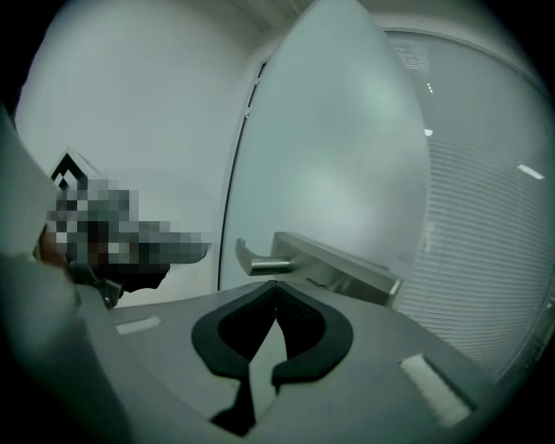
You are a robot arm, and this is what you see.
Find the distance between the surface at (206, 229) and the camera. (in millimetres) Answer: 792 millimetres
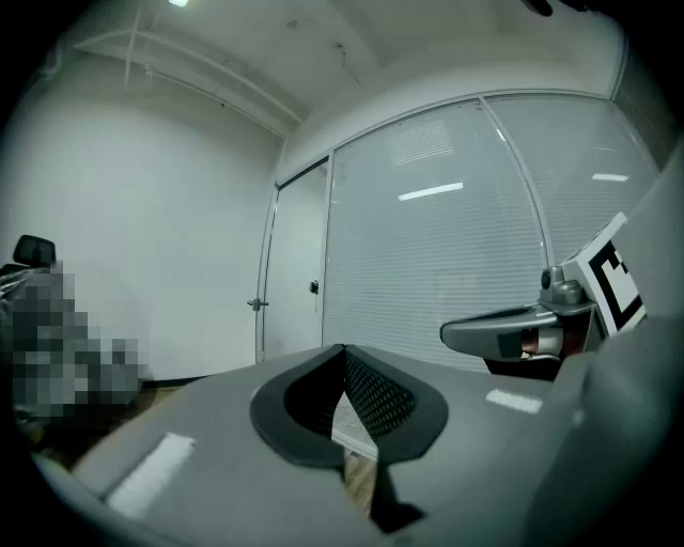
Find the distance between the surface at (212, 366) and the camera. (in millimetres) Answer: 1236 millimetres
